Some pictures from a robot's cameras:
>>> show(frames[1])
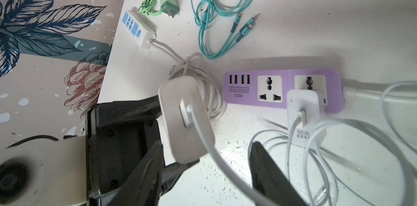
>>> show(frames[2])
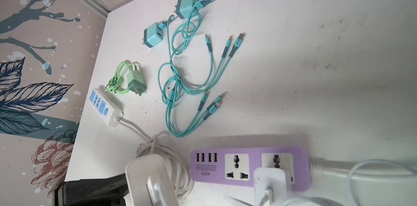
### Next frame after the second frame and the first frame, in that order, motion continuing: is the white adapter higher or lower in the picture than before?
higher

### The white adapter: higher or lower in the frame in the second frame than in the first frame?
lower

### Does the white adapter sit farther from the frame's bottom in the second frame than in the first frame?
no

